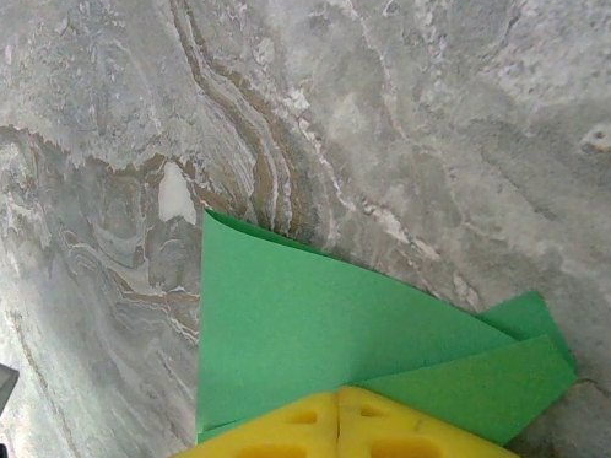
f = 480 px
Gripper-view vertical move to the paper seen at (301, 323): Up
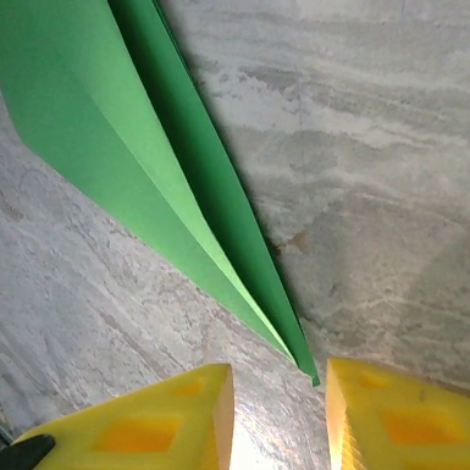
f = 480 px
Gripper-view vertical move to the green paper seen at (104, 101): Up
